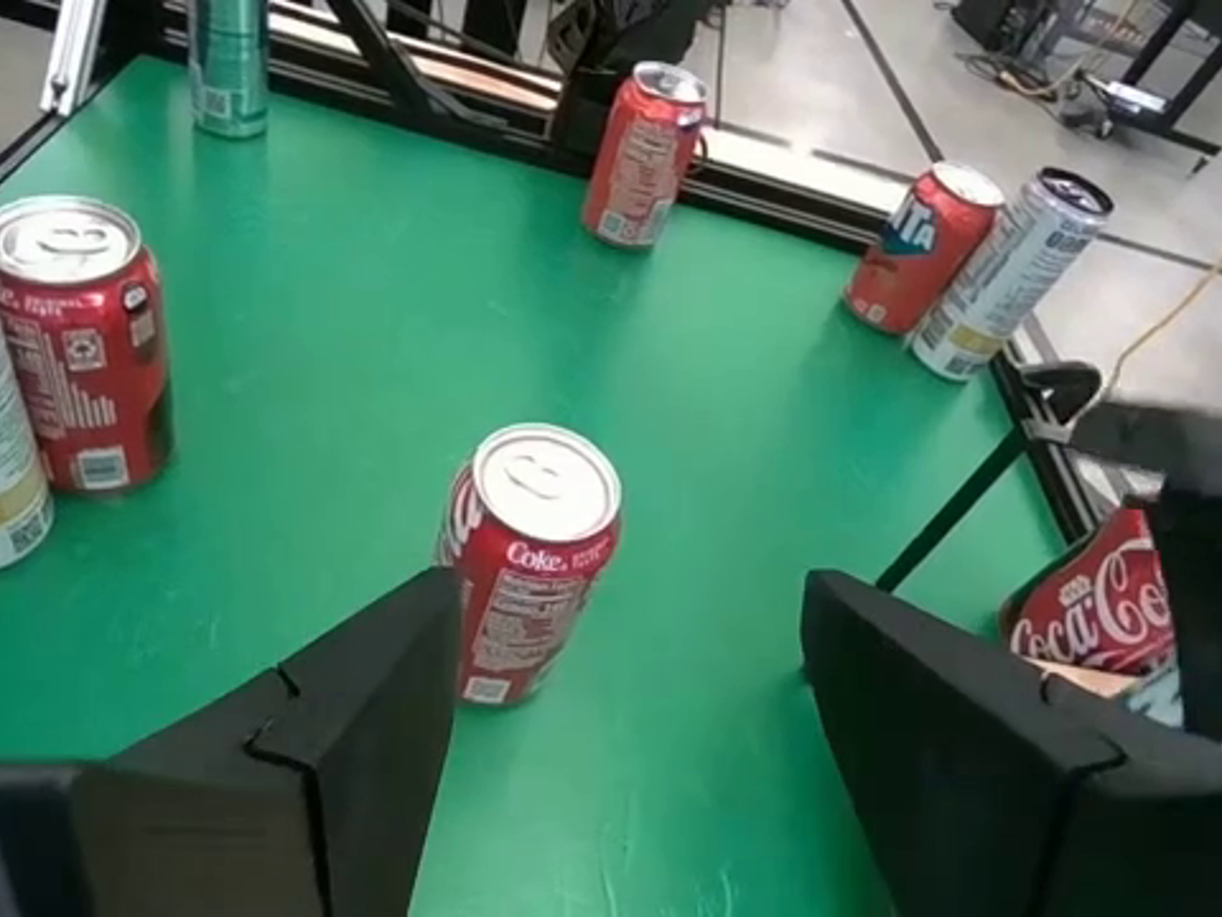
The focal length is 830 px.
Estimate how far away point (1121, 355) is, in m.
2.488
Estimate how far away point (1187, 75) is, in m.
4.201
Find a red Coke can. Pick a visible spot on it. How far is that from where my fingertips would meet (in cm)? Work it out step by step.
Where the fingertips would meet: at (640, 604), depth: about 10.9 cm
Red Coke can: at (530, 561), depth: about 28.4 cm
Ahead = object depth - fingertip depth = 28.4 - 10.9 = 17.5 cm
Right of the fingertips: about -2.1 cm
Down from the fingertips: about 1.5 cm
Total distance = sqrt(ahead^2 + right^2 + down^2) = sqrt(17.5^2 + (-2.1)^2 + 1.5^2) = 17.7 cm
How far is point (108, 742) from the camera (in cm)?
31.6
